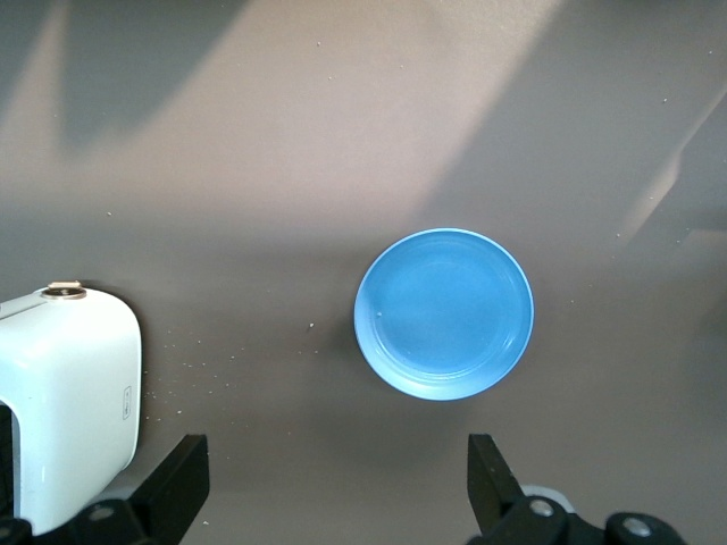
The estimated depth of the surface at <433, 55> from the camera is 45.9 cm.
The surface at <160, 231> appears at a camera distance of 49.2 cm.
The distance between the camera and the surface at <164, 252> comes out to 49.7 cm.
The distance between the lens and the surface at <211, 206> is 48.7 cm.
